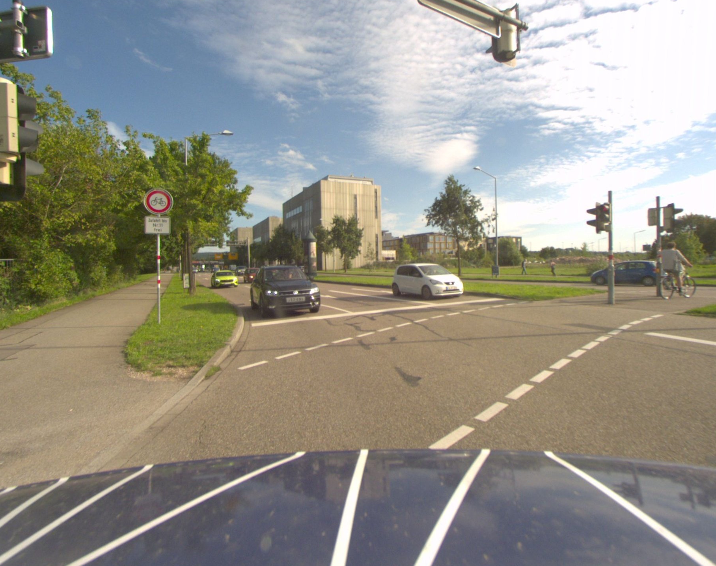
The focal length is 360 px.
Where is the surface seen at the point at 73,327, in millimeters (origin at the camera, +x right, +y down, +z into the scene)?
(-7976, 1247, 10313)

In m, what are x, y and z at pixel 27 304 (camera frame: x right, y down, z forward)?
(-11.68, 0.73, 12.99)

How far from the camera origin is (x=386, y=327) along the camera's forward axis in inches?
369

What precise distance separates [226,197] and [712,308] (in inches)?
695

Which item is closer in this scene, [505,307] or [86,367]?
[86,367]

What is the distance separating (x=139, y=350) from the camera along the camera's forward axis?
7300 mm

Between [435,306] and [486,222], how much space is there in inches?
1033

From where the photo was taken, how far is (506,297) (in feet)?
45.4

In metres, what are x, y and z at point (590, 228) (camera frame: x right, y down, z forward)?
(7.24, -1.68, 10.94)

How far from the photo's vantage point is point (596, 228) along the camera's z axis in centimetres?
1100

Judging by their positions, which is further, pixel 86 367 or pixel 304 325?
pixel 304 325

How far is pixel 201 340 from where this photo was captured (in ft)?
25.8

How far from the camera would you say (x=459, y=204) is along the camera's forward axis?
115 ft

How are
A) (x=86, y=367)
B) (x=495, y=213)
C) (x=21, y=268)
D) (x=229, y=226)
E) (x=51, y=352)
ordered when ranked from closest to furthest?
(x=86, y=367) → (x=51, y=352) → (x=21, y=268) → (x=495, y=213) → (x=229, y=226)

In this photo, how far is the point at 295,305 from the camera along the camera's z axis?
36.1ft

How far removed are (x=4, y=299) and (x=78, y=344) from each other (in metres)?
7.29

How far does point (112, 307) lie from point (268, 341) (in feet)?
34.7

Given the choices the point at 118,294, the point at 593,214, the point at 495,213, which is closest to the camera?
the point at 593,214

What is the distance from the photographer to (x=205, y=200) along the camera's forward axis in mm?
17054

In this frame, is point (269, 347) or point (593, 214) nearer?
point (269, 347)

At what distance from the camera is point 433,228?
138 feet

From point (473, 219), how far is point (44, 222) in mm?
32020

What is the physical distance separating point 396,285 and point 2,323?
13259mm
